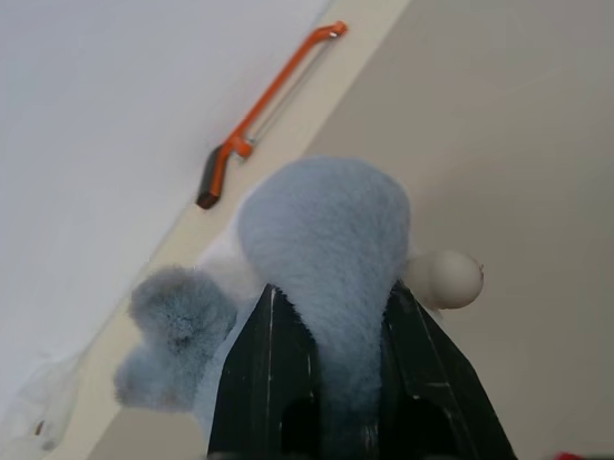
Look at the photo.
| point column 168, row 154 depth estimate | 534mm. |
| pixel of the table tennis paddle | Not visible. |
| distance point column 266, row 41 to point column 280, row 316 | 509mm. |
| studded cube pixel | Can't see any studded cube. |
